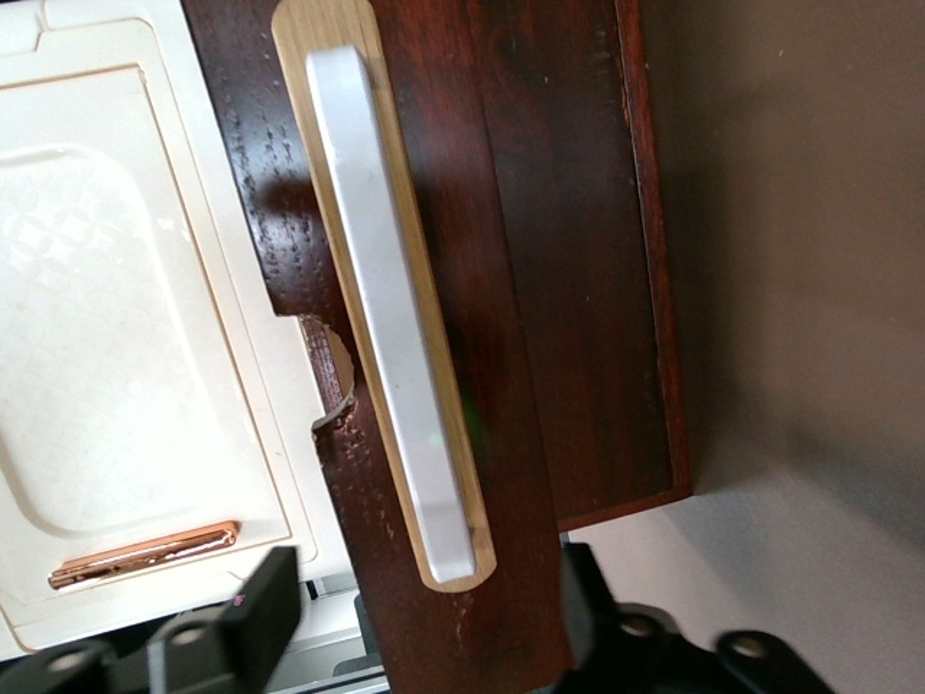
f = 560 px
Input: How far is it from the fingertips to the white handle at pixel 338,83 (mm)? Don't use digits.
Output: one hundred twenty-four millimetres
